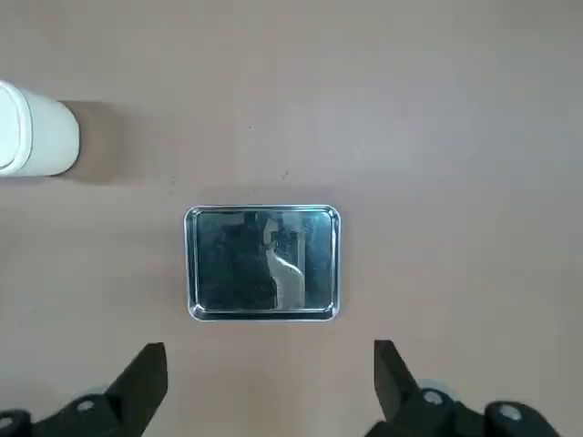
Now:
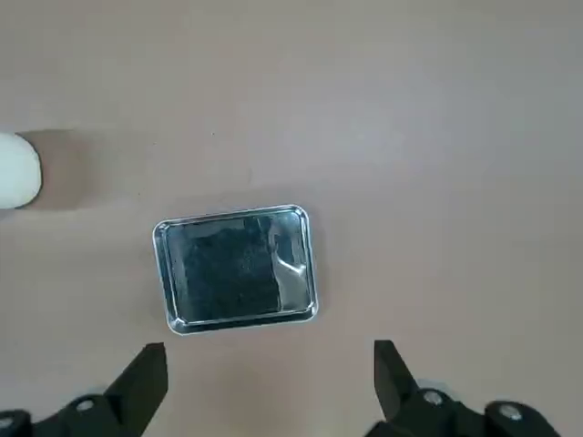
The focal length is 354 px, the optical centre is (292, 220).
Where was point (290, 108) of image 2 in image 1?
[334, 109]
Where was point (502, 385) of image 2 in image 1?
hidden
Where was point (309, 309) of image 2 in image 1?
[329, 310]
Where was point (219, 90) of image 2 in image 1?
[266, 83]
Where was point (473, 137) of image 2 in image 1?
[510, 159]
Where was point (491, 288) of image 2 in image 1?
[509, 308]
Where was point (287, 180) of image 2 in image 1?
[323, 180]
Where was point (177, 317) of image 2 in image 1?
[197, 303]
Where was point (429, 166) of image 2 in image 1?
[464, 182]
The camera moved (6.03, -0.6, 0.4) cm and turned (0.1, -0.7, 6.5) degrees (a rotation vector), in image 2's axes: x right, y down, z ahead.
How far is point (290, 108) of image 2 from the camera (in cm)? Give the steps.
In image 1: (334, 109)
Lens distortion: small
With the camera's turn undone = (334, 109) rotated by (-0.1, 0.7, -6.5) degrees = (326, 105)
Shift in x = 326 - 290 = 36 px
Pixels from centre = 326 - 292 = 34 px
Depth = (focal length · move right - pixels from centre · move ahead) / shift = (354 · 6.03 - 34 · 0.4) / 36 = (2134.62 - 13.6) / 36 = 2121.02 / 36 = 58.9 cm
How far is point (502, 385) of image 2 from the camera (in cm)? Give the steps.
In image 1: hidden, so can't triangulate
Depth by eye ≈ 63.4 cm
